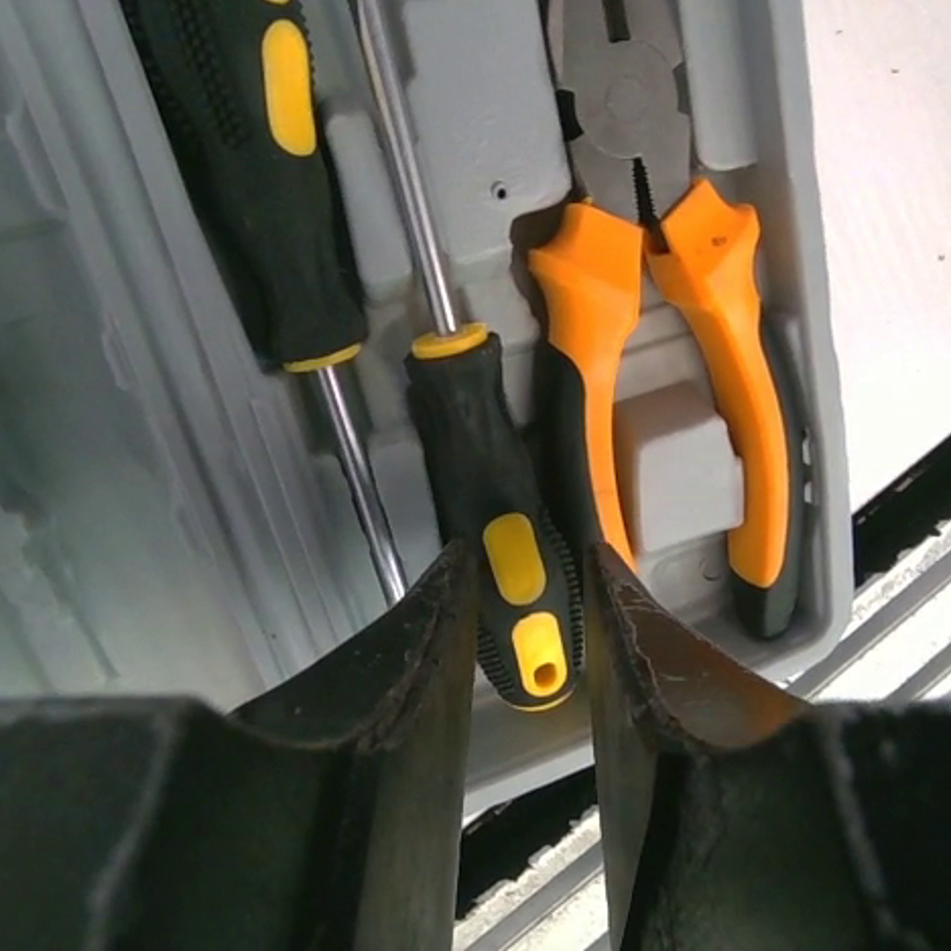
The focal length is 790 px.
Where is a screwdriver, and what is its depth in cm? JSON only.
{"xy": [472, 423], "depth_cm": 14.6}
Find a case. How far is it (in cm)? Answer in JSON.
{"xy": [466, 96], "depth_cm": 13.6}
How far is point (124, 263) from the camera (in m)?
0.12
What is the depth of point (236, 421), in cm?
13.8
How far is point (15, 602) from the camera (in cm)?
14.4
